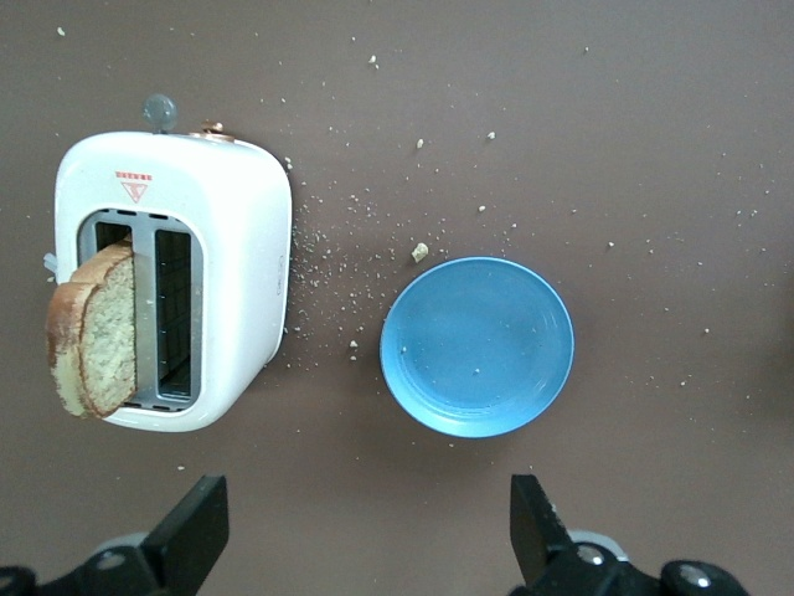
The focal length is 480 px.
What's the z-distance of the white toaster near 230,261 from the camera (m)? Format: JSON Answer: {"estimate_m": 0.337}
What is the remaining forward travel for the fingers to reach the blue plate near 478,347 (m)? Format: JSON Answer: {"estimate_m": 0.347}
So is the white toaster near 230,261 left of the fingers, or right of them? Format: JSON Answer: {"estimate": "left"}
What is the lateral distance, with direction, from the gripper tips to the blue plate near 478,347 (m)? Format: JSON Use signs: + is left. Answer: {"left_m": -0.092}
